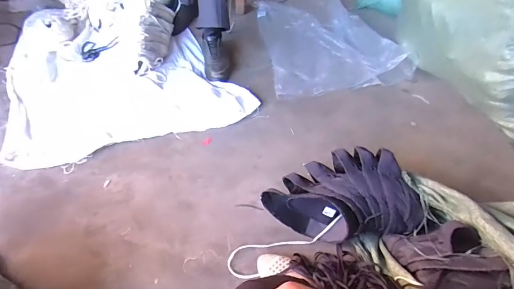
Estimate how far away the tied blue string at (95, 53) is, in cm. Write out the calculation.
Opposite edges: (81, 48), (118, 42)
True size: about 16.5 cm
Size in pixels = sqrt((118 - 81)^2 + (48 - 42)^2) = 37 px
Focal length: about 320 px
Distance from the camera = focal length * true size / size in pixels = 320 * 16.5 / 37 = 142.7 cm
